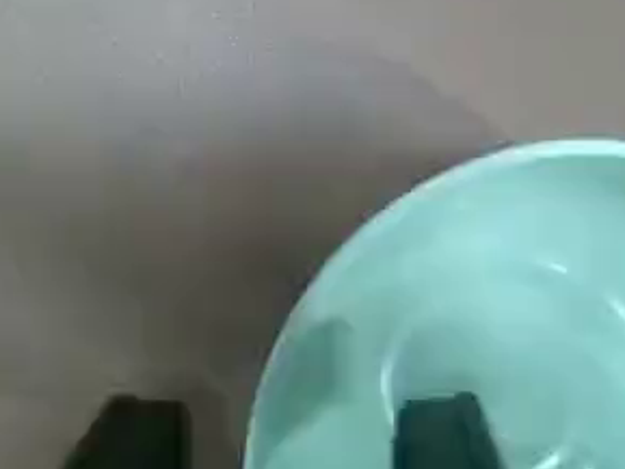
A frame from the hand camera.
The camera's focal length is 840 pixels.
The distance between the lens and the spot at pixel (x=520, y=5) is 20 cm.
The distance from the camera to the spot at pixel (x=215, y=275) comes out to 20 cm.
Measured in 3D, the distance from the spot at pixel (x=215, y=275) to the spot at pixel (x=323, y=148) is 4 cm.
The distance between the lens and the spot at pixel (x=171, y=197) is 20 cm.
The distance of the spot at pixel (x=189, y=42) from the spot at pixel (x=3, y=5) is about 4 cm.
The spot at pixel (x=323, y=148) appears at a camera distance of 20 cm.
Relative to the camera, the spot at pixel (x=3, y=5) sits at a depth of 19 cm.
